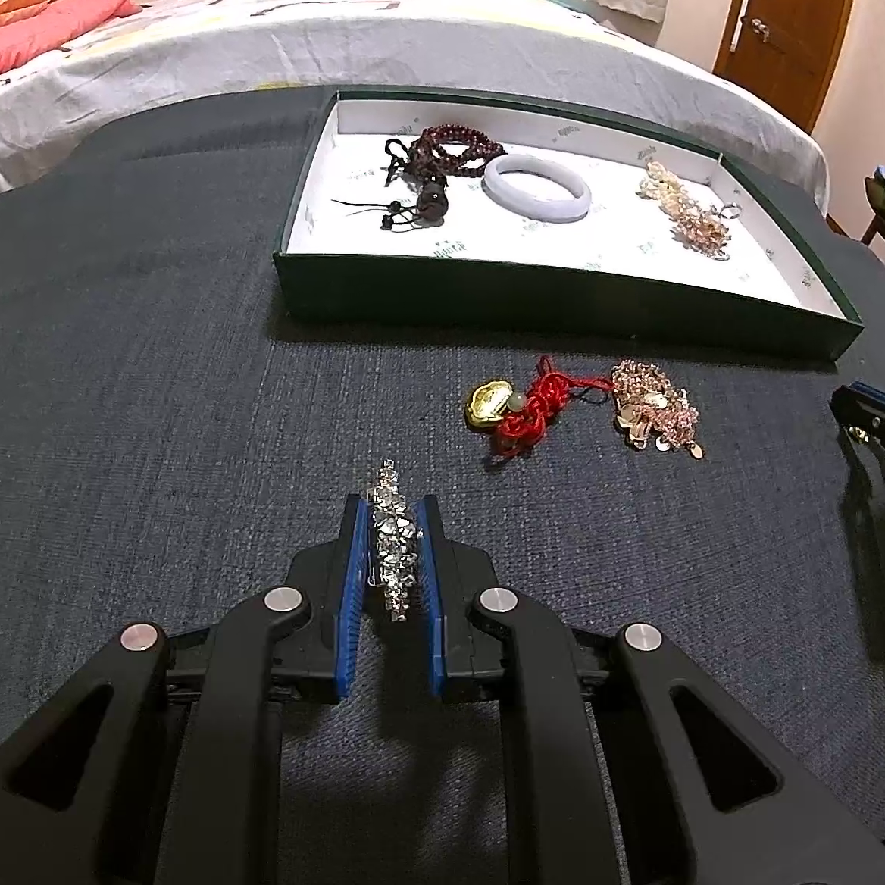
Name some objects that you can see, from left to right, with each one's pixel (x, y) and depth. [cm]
white jade bangle: [498, 189], 24.5 cm
rose gold chain jewelry: [648, 403], 16.4 cm
rose gold chain jewelry: [702, 229], 24.0 cm

